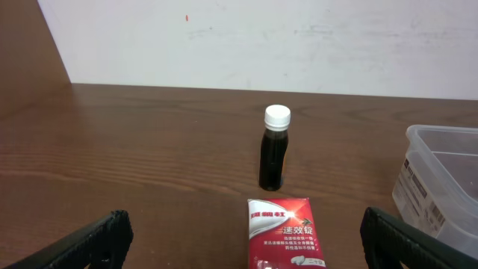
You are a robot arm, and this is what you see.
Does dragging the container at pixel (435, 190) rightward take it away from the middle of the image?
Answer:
yes
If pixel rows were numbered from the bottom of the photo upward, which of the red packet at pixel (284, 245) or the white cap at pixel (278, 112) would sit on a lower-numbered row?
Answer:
the red packet
